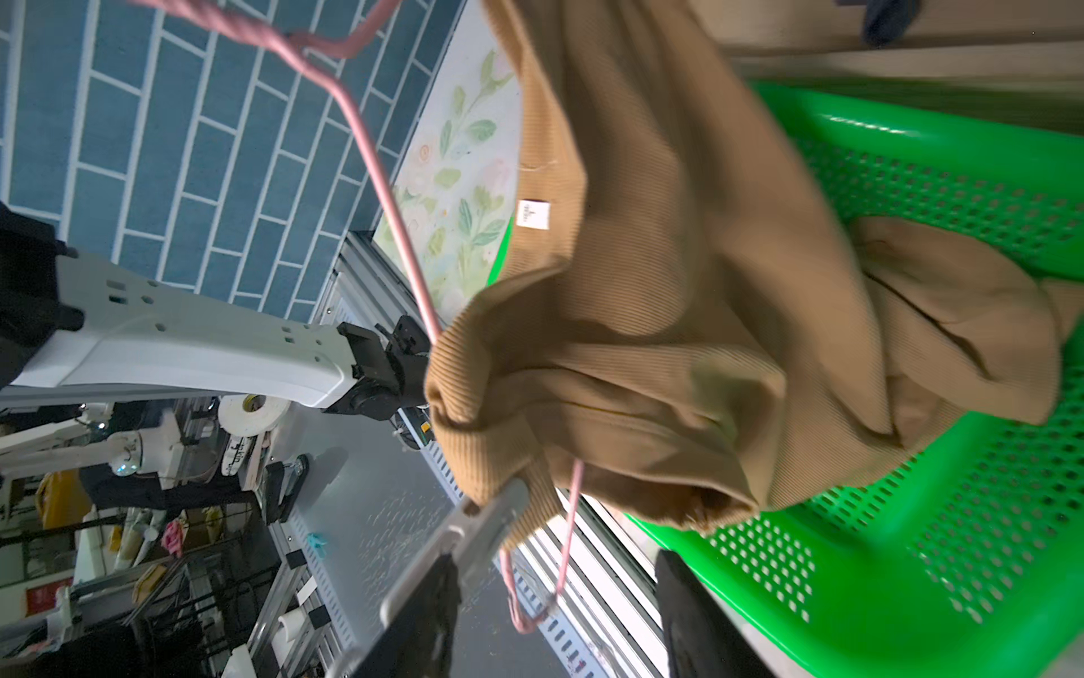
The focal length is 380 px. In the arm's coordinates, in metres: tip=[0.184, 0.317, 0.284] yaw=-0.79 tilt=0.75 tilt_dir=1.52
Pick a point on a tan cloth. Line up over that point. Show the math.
Tan cloth: pixel (683, 342)
Spot straight below the gripper: (721, 436)
Error right in the image ≈ 0.012 m (as if seen from straight overhead; perspective puts the point's pixel left of the landing spot)
Error up in the image ≈ 0.060 m
Image right, in the arm's axes = (cos(yaw), sin(yaw)) = (cos(-0.79), sin(-0.79)) = (0.704, -0.710)
Image up, in the arm's axes = (-sin(yaw), cos(yaw)) = (0.710, 0.704)
Move = error right * image right + error up * image up = 0.012 * (0.704, -0.710) + 0.060 * (0.710, 0.704) = (0.051, 0.034) m
Goal = tip + move = (0.184, 0.317) + (0.051, 0.034) = (0.235, 0.351) m
Distance to move = sqrt(0.051^2 + 0.034^2) = 0.061 m
Already lined up (within 0.02 m)? 0.061 >= 0.02, so no
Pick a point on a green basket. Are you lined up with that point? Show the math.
Green basket: pixel (912, 575)
Spot straight below the gripper: (721, 436)
Error right in the image ≈ 0.113 m
Error up in the image ≈ -0.067 m
Image right, in the arm's axes = (cos(yaw), sin(yaw)) = (cos(-0.79), sin(-0.79)) = (0.704, -0.710)
Image up, in the arm's axes = (-sin(yaw), cos(yaw)) = (0.710, 0.704)
Move = error right * image right + error up * image up = 0.113 * (0.704, -0.710) + (-0.067) * (0.710, 0.704) = (0.032, -0.127) m
Goal = tip + move = (0.184, 0.317) + (0.032, -0.127) = (0.216, 0.190) m
Distance to move = sqrt(0.032^2 + (-0.127)^2) = 0.131 m
Lined up (within 0.02 m)? 0.131 >= 0.02, so no
